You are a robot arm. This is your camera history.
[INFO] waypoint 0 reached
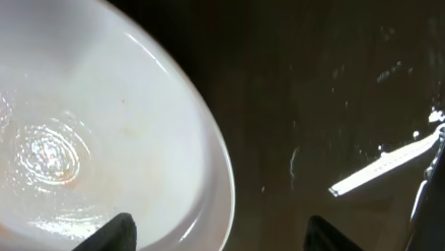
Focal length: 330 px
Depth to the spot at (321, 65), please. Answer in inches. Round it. Approx. 5 inches.
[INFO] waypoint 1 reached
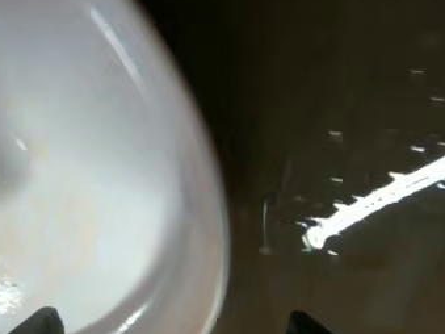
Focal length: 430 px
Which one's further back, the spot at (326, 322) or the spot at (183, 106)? The spot at (326, 322).
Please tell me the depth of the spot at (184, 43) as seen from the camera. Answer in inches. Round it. Approx. 4 inches.
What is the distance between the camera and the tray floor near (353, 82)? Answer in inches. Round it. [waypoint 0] Approx. 5 inches.
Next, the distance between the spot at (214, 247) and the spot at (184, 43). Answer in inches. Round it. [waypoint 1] Approx. 2 inches.
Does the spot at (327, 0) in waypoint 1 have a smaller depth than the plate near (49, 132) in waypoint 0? Yes.
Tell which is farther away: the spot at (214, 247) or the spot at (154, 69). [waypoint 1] The spot at (214, 247).
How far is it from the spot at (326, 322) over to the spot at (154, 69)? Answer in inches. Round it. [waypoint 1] Approx. 4 inches.
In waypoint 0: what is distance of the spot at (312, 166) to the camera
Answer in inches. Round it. Approx. 6 inches.
